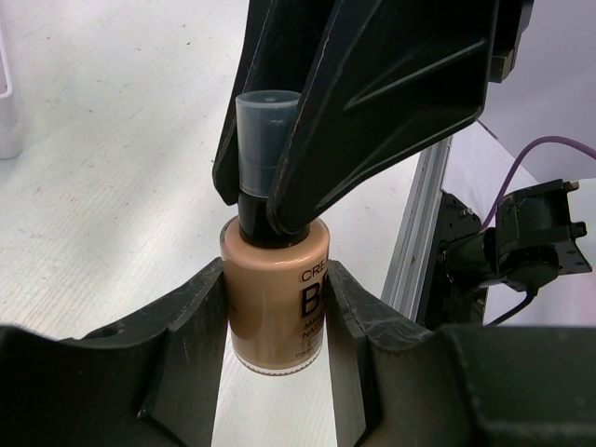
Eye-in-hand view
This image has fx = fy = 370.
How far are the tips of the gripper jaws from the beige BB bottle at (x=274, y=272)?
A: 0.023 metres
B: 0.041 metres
B
